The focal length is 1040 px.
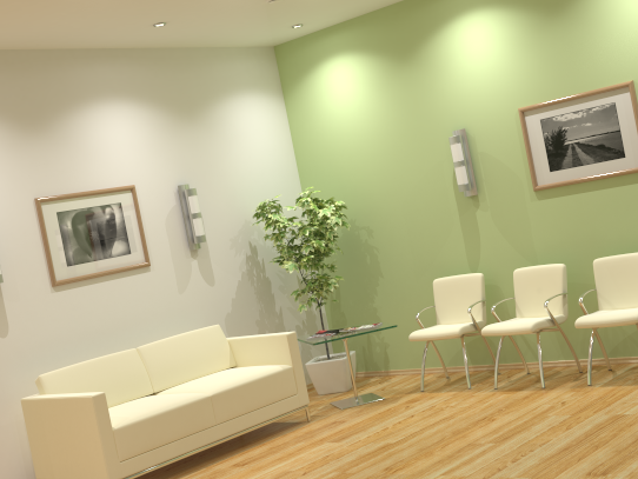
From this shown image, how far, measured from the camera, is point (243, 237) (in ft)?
31.7

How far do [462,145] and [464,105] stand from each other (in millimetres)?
354

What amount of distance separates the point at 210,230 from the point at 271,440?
7.21 ft

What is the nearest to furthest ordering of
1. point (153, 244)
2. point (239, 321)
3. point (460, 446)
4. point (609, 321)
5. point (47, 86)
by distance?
point (460, 446), point (609, 321), point (47, 86), point (153, 244), point (239, 321)

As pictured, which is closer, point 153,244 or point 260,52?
point 153,244

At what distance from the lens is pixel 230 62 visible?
32.2 ft

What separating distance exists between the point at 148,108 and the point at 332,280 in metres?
2.26

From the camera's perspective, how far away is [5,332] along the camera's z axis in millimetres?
7664

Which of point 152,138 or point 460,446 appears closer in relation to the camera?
point 460,446

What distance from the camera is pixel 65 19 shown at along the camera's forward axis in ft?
24.3

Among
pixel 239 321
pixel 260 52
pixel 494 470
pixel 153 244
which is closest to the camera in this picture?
pixel 494 470

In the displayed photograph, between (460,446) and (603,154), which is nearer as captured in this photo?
(460,446)

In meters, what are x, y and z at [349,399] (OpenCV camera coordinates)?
(0.26, 1.39, 9.05)

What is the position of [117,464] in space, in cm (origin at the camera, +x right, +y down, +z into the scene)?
(-136, 151, 699)

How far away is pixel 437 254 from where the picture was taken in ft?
30.9

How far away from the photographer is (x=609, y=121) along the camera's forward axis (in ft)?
26.9

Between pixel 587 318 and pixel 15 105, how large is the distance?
463 cm

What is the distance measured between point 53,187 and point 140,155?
958mm

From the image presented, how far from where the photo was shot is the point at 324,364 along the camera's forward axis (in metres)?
9.50

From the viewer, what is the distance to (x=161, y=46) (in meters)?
9.14

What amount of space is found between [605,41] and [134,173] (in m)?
3.94

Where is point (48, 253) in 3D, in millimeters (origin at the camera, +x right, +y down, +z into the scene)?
(-2091, 109, 8012)

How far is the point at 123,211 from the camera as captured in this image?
8.63m
